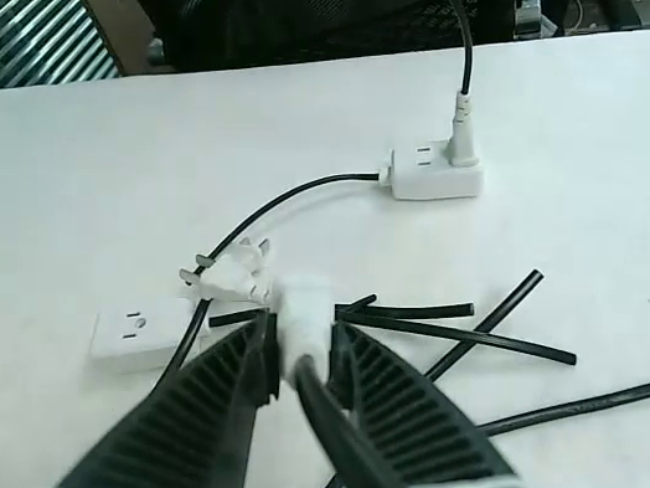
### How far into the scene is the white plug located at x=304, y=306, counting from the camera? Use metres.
around 0.131 m

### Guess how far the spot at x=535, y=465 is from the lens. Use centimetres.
around 20.7 cm

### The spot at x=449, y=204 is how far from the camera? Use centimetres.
around 30.1 cm

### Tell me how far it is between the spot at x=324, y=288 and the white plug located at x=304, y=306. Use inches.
around 0.4 in

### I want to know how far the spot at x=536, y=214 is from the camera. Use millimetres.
around 285 mm

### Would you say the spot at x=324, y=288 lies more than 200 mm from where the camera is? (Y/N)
N

